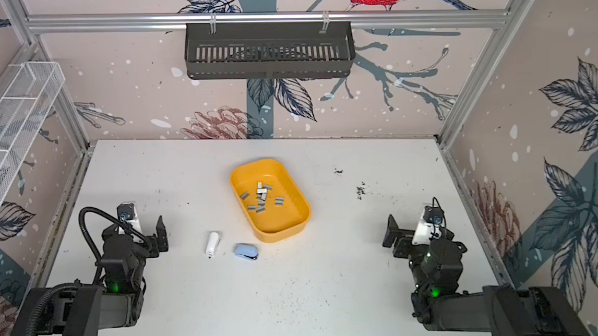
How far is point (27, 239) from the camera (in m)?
0.980
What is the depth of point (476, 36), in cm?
99.2
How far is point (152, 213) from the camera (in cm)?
107.8
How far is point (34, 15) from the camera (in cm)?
94.2
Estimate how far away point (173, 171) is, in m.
1.164
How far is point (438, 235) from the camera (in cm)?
77.8
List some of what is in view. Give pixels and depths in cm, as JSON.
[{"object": "yellow plastic tray", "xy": [274, 206], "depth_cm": 107.2}, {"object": "black wire basket shelf", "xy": [227, 53], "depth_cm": 108.0}]
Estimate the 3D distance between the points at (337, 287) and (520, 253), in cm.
45.8
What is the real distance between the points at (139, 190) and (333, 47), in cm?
67.1
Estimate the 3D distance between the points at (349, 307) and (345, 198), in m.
0.322
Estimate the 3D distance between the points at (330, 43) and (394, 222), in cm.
46.7
